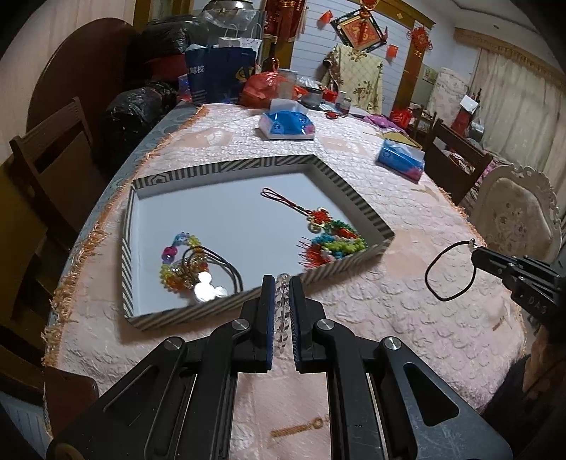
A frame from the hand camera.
Point (104, 227) sits 0.253 meters from the camera.
By my estimate, point (203, 258) is 0.240 meters from the camera.
Taking depth into account, point (104, 227) and point (339, 212) are 0.374 meters apart.
From where the picture was taken, point (196, 329) is about 0.187 meters away.
Point (339, 212) appears at a camera distance of 0.343 meters.
